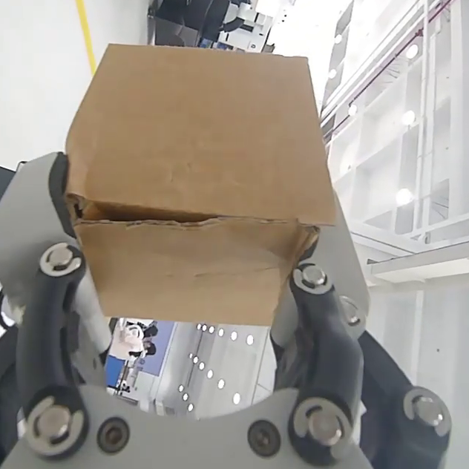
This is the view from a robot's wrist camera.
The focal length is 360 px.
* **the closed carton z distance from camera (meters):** 0.105
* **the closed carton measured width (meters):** 0.074
